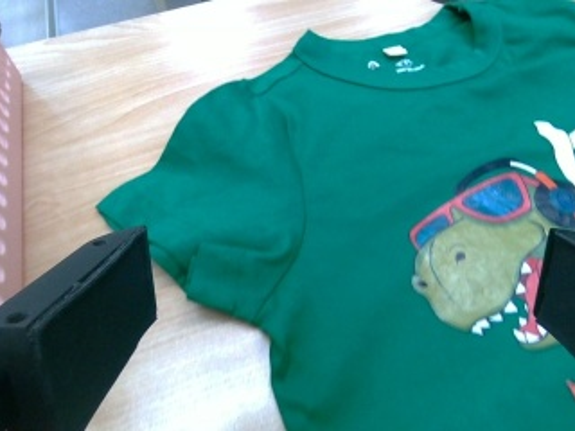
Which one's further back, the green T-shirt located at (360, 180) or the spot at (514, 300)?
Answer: The green T-shirt located at (360, 180).
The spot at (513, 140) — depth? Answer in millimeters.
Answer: 221 mm.
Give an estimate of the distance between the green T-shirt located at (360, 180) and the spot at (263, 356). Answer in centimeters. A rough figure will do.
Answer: 11 cm.
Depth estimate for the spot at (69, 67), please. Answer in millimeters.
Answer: 302 mm.
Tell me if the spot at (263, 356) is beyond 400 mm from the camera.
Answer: No.
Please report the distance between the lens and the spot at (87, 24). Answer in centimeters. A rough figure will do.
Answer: 174 cm.
